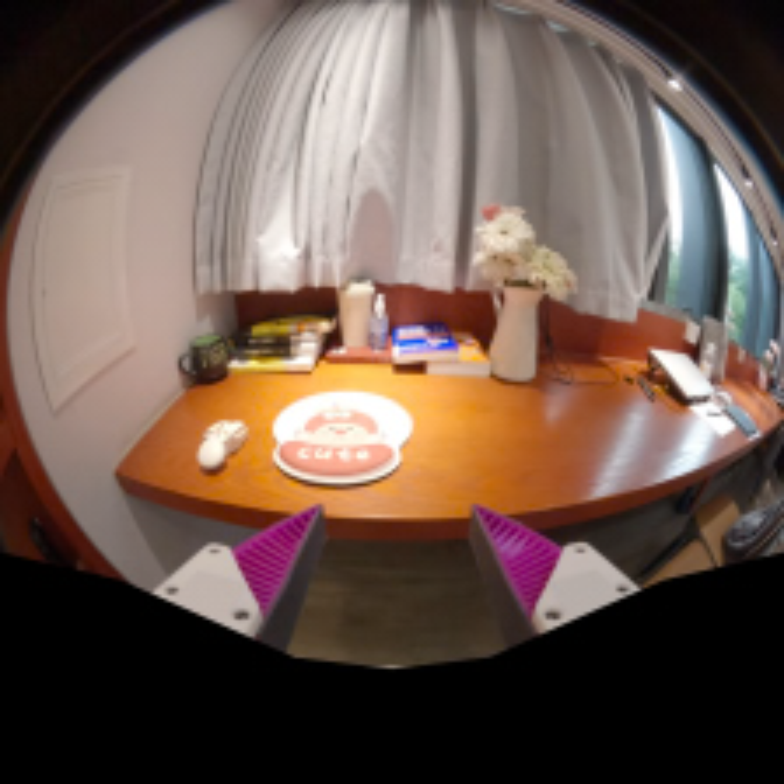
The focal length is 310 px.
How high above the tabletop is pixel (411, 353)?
4.9cm.
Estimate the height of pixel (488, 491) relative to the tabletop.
0.0cm.
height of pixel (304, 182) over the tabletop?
42.6cm.
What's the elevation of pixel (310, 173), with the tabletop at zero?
44.8cm.
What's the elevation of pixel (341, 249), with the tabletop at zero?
27.0cm.
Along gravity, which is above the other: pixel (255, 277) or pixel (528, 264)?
Pixel (528, 264).
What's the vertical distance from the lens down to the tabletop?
29.4cm.
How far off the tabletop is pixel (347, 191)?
40.3cm.
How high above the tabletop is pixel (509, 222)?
35.3cm.
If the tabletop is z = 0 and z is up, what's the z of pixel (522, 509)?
0.0cm.
